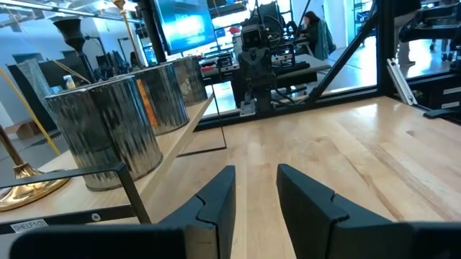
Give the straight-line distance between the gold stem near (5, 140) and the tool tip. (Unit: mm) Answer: 280
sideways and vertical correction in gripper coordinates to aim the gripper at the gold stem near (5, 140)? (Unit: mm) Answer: 248 to the left; 36 down
